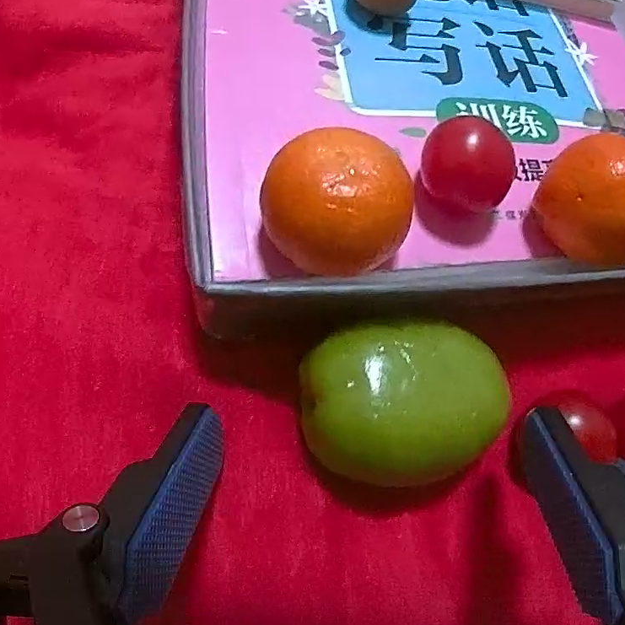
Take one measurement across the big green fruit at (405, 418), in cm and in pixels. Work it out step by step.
Physical size ≈ 3.9 cm
Edge pixels: (401, 320), (408, 487)
Size in the image = sqrt((408 - 401)^2 + (487 - 320)^2) = 167 px
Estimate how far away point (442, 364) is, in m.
0.116
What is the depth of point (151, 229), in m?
0.134
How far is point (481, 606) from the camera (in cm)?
12.2
